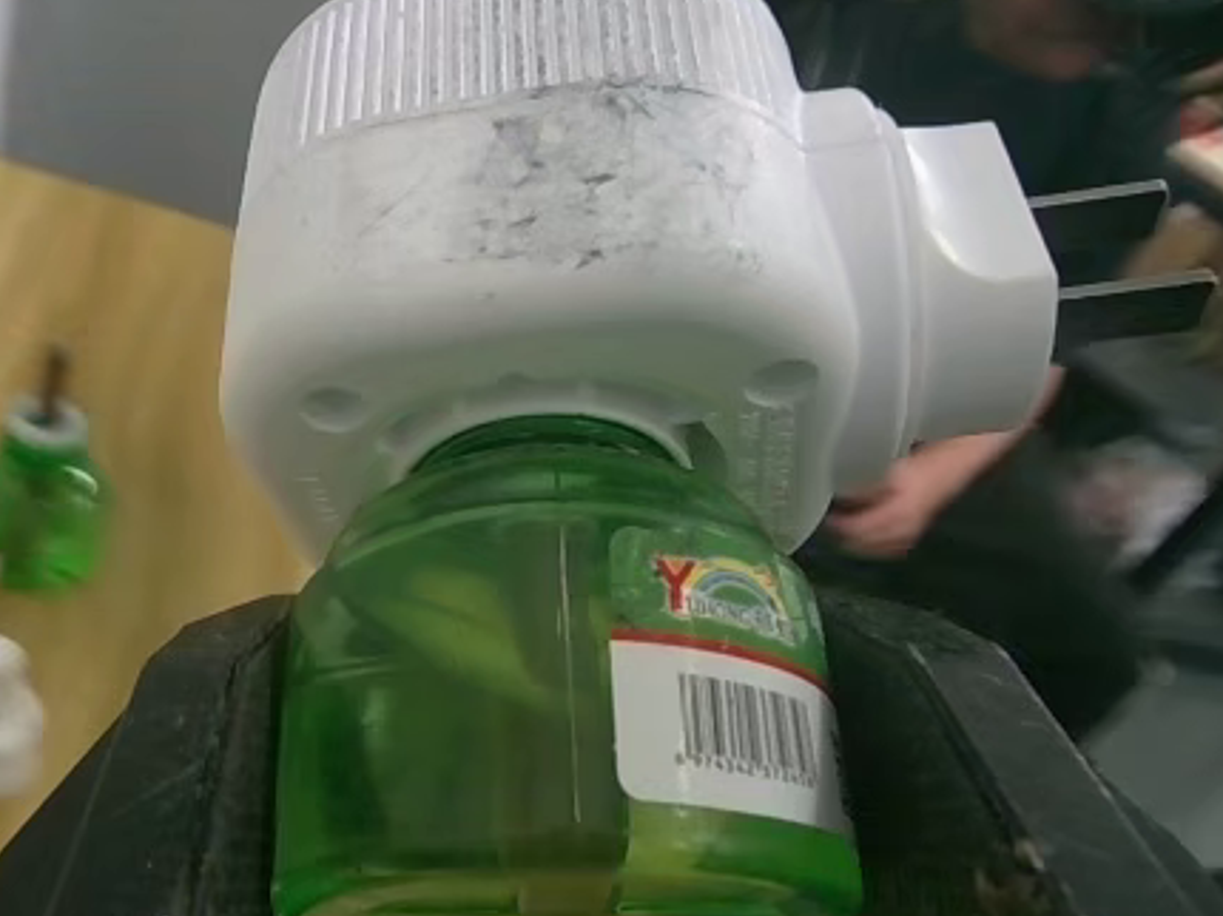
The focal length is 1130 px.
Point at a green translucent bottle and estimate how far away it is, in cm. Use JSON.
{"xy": [561, 741], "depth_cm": 6.5}
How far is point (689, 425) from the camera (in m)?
0.09
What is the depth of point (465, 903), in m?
0.07
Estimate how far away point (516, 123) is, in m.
0.09
